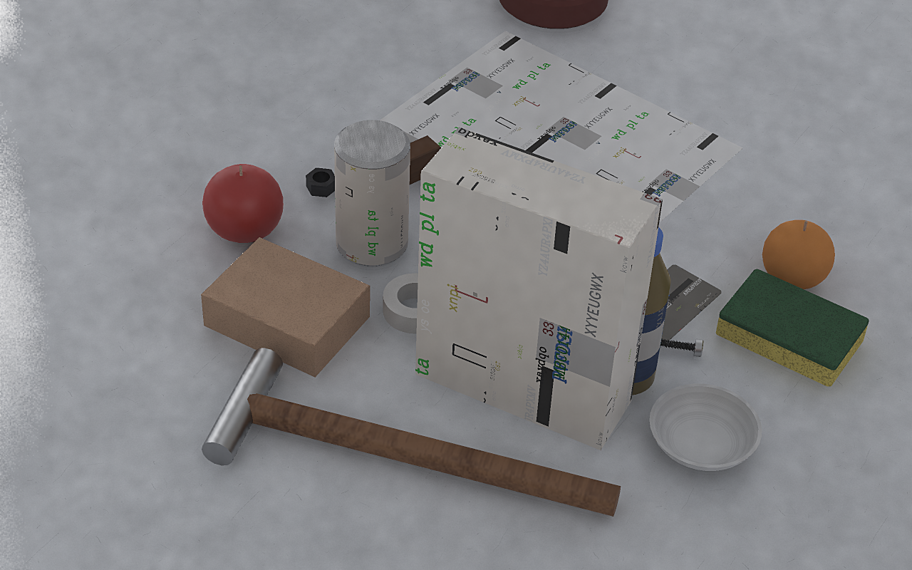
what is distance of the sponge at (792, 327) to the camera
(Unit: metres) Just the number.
1.48
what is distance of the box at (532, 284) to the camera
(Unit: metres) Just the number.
1.32
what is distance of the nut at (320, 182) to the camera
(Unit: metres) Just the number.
1.63
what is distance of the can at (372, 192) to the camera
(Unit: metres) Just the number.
1.49
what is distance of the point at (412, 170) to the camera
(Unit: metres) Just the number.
1.62
